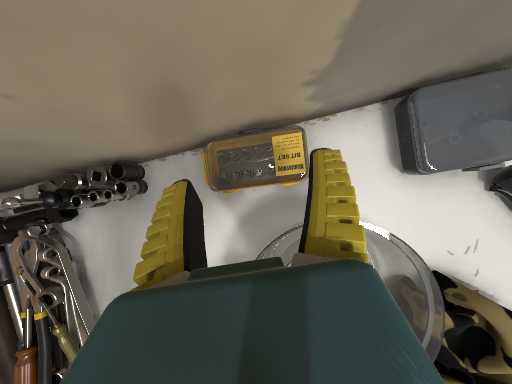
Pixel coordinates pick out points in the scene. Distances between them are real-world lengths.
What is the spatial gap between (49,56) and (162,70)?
0.045 metres

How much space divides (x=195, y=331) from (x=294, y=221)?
225mm

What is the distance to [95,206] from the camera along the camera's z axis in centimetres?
27.1

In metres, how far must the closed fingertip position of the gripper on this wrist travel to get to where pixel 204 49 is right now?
0.084

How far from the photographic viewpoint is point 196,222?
0.115 meters

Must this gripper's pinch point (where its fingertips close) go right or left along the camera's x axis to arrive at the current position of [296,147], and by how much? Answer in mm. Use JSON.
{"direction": "right", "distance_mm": 50}

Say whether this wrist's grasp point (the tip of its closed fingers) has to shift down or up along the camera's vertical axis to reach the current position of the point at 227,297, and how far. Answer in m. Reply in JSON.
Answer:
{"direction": "down", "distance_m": 0.034}

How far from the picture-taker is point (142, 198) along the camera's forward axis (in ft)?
0.918

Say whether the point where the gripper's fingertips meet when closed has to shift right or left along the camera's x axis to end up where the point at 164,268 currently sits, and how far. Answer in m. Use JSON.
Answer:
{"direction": "left", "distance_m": 0.033}

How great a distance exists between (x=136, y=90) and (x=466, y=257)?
1.295 ft

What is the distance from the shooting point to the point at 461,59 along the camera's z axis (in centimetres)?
17.1

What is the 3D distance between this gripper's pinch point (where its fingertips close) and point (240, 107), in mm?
79

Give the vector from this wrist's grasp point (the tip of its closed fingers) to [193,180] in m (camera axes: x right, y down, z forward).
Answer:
(-0.089, -0.010, 0.129)

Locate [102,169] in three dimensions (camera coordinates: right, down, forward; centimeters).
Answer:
(-20.5, -3.0, 24.3)

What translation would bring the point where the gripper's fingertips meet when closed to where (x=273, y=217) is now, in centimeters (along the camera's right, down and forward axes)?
(2.8, 4.4, 11.8)

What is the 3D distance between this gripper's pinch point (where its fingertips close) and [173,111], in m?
0.089

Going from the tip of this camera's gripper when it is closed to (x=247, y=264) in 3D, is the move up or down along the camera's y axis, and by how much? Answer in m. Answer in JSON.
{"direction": "down", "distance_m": 0.031}

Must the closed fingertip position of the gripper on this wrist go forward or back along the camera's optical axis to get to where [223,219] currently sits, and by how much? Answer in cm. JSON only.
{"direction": "forward", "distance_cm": 12.7}

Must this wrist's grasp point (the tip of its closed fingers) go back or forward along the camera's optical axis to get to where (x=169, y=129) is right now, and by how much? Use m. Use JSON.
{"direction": "forward", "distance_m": 0.045}

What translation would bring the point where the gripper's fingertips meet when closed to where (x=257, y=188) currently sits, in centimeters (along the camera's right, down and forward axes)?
(0.5, 0.2, 11.9)
